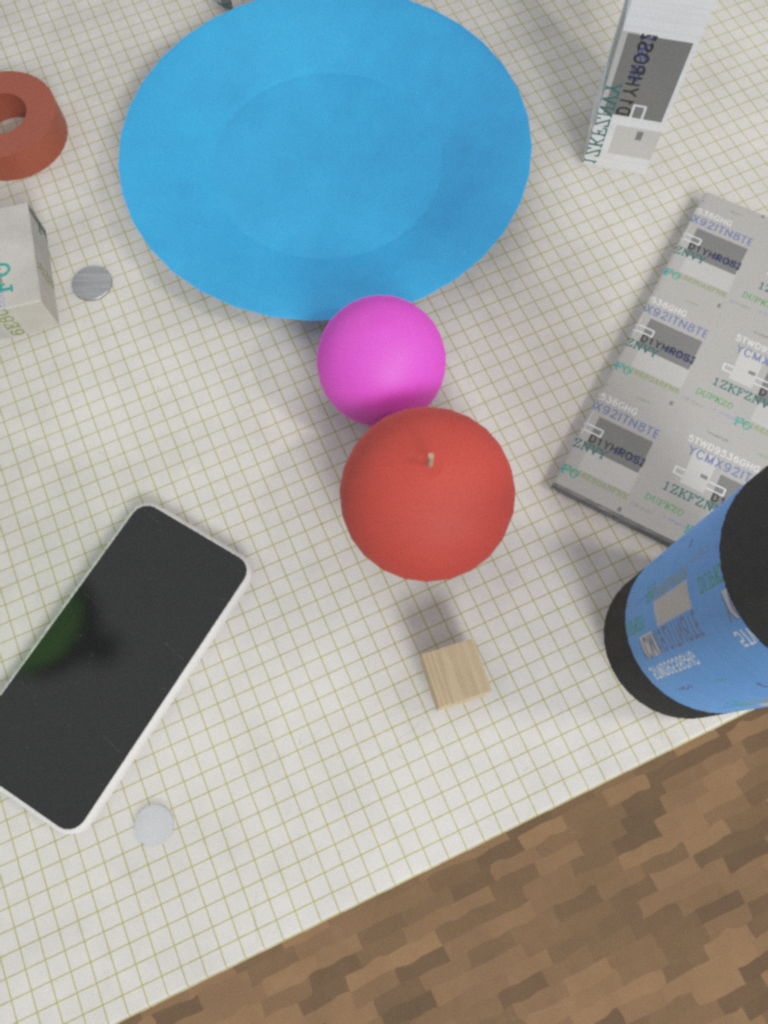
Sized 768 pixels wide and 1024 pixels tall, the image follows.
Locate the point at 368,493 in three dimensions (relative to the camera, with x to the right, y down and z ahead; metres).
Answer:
(-0.007, -0.008, 0.349)

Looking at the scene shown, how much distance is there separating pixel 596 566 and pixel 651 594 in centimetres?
8.5

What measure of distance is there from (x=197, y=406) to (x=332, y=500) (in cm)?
9.4

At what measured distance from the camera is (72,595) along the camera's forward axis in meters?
0.398

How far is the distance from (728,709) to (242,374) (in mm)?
298

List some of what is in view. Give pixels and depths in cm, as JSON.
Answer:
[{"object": "plate", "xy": [324, 154], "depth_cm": 48.7}, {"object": "phone", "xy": [113, 664], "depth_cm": 38.6}]

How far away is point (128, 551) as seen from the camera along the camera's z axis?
0.404m

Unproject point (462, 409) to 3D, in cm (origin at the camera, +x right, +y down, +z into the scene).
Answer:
(4.3, -5.7, 43.6)

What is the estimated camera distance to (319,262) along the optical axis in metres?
0.461

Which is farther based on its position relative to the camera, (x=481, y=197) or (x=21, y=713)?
(x=481, y=197)

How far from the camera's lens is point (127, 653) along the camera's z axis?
0.388 meters

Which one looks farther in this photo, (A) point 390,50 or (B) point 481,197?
(A) point 390,50

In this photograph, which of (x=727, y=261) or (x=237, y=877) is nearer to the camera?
(x=237, y=877)

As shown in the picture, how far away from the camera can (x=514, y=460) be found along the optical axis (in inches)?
16.76

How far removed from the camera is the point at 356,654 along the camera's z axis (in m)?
0.394

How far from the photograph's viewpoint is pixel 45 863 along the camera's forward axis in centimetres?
36.6

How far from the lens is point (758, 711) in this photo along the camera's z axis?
1.200 metres

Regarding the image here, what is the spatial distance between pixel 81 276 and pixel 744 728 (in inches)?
44.34
